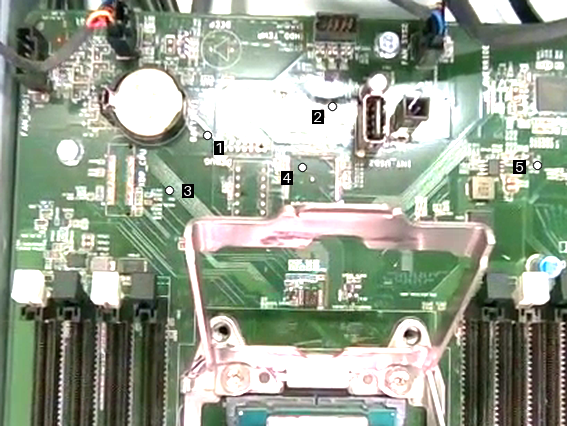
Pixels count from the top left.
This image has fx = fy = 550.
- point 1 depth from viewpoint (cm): 16.9
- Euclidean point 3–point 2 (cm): 5.5
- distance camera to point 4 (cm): 16.8
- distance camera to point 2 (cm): 17.1
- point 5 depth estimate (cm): 17.0
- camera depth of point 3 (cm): 16.6
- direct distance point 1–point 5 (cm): 10.2
